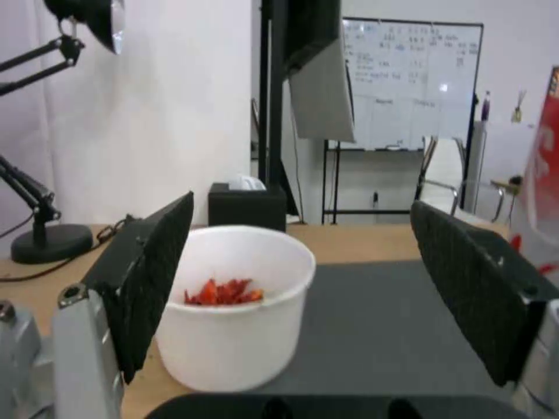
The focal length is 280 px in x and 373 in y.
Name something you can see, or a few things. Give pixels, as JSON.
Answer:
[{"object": "white bowl", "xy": [233, 303]}]

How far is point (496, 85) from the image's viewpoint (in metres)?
3.043

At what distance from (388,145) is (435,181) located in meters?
0.614

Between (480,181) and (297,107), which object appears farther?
(480,181)

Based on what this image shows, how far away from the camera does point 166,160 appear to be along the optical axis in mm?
793

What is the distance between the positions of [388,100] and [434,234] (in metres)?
3.079

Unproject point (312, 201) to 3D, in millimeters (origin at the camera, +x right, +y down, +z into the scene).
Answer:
(377, -77, 3136)

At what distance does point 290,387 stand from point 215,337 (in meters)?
0.109

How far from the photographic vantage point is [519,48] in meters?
2.990

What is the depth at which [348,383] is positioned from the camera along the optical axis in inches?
13.56

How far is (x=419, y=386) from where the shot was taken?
0.344m

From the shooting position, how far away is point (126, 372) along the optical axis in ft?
0.269

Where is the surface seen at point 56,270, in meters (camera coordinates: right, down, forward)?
(-0.439, 0.091, 0.554)

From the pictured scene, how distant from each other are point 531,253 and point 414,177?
2.998 m

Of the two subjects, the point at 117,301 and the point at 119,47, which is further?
the point at 119,47

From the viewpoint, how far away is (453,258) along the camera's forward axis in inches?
3.80

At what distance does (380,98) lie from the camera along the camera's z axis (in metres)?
2.854

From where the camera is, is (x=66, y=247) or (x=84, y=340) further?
(x=66, y=247)
